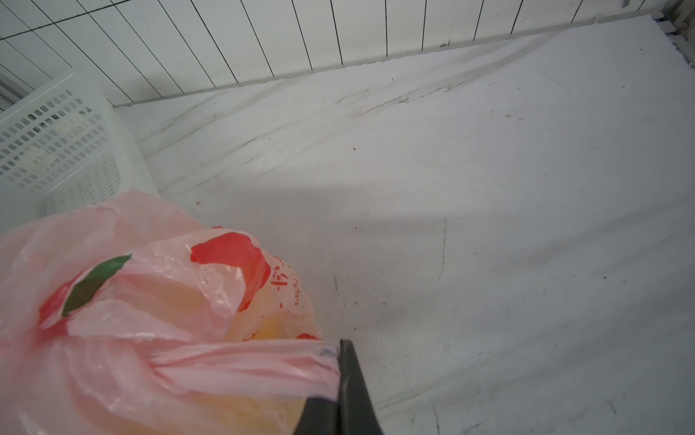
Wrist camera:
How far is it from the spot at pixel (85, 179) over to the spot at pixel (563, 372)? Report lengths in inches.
26.7
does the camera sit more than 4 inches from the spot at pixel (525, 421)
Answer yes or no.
yes
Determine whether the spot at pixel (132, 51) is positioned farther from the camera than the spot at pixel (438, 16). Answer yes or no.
yes
